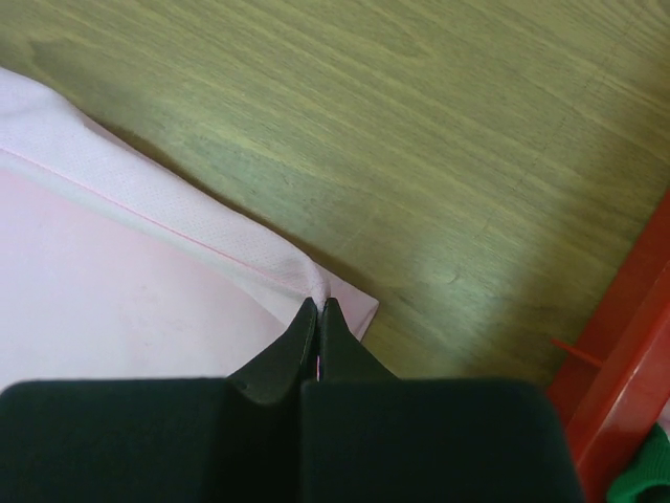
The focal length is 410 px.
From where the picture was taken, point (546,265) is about 19.3 cm away.
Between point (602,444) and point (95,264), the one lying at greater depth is point (95,264).
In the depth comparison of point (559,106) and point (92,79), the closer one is point (559,106).
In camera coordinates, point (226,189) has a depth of 21.2 cm.
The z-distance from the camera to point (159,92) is 21.7 cm.
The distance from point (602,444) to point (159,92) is 24.3 cm.
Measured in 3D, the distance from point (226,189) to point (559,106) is 16.8 cm.
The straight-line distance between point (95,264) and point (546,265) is 23.0 cm.
